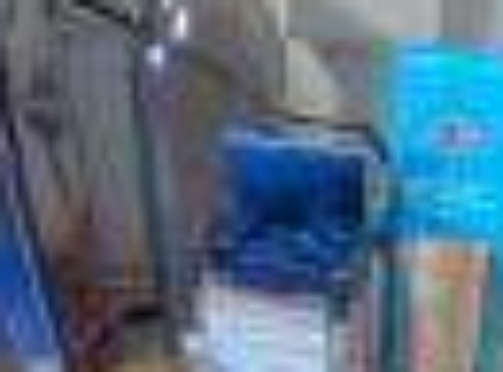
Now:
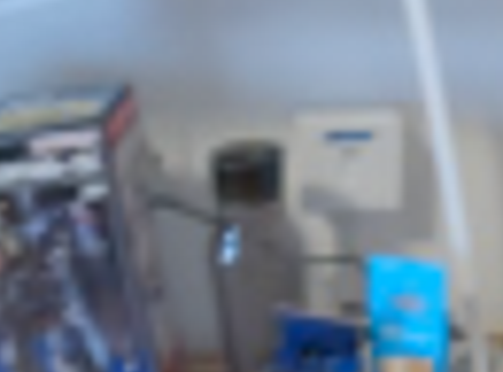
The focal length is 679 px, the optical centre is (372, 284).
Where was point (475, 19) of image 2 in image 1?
out of view
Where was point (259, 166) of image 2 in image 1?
out of view
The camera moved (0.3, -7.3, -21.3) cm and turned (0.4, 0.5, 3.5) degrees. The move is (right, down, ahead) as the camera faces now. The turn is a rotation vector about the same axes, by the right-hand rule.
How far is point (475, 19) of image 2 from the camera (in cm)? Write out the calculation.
In image 1: out of view, so can't triangulate
Depth by eye ≈ 56.5 cm
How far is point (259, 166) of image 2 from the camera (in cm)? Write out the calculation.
In image 1: out of view, so can't triangulate
Depth by eye ≈ 45.4 cm
